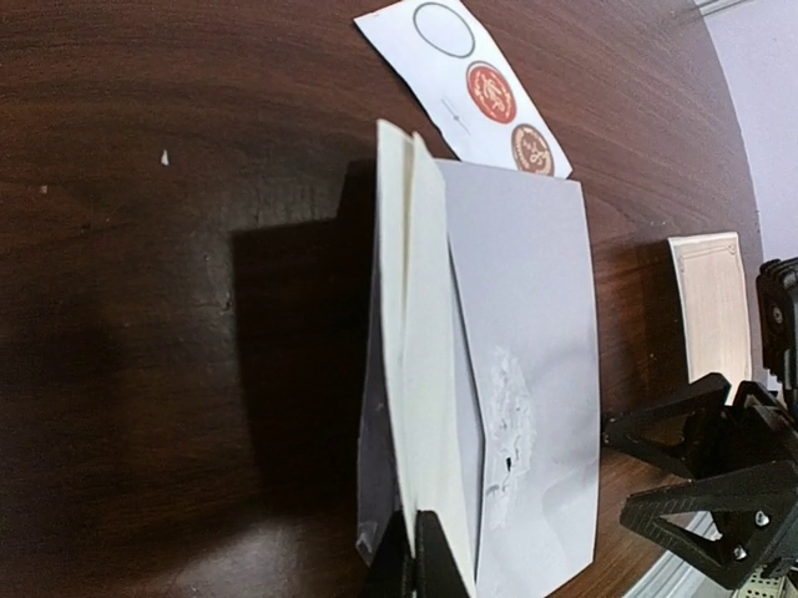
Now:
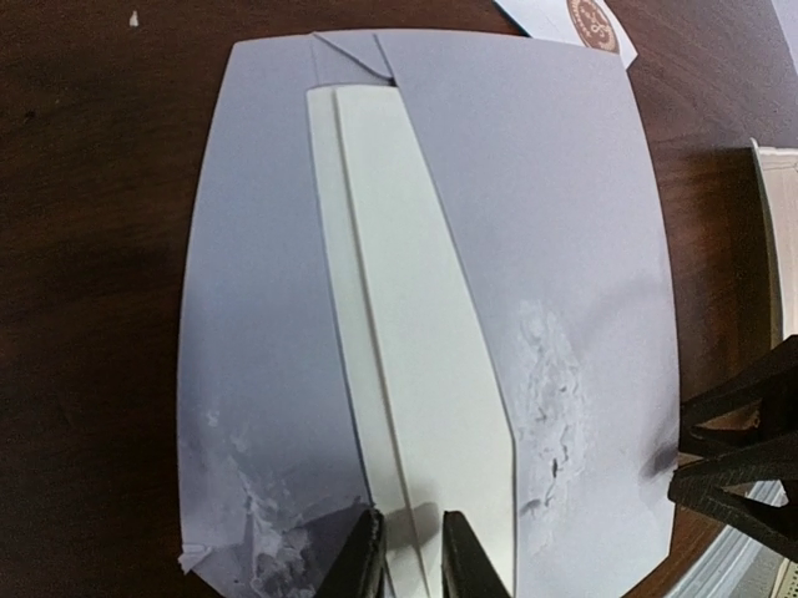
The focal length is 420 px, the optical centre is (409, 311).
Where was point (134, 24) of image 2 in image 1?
[165, 162]
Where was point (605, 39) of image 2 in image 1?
[542, 165]
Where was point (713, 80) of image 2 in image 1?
[645, 182]
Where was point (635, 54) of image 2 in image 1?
[569, 171]
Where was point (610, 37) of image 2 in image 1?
[547, 162]
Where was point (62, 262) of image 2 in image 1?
[112, 344]
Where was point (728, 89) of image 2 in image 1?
[661, 187]
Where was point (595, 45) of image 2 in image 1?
[527, 172]
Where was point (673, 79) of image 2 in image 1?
[602, 189]
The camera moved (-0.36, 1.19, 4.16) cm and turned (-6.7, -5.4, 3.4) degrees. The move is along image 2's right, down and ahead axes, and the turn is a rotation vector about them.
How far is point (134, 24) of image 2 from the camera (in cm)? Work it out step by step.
In image 1: (165, 162)
Lens distortion: too large to triangulate
Depth ≈ 6.5 cm
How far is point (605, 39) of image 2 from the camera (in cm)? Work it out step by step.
In image 1: (542, 165)
Lens distortion: too large to triangulate
Depth ≈ 13.0 cm
